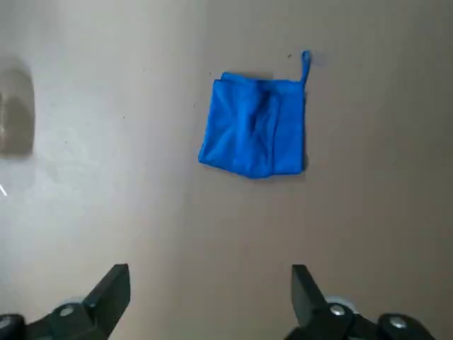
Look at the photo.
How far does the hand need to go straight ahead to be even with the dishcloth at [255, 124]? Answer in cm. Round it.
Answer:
around 27 cm
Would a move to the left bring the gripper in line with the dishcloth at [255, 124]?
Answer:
no
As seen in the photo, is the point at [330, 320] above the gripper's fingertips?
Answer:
no
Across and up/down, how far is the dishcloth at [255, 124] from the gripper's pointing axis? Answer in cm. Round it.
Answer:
5 cm right, 9 cm up
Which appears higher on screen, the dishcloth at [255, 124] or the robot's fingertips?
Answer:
the dishcloth at [255, 124]
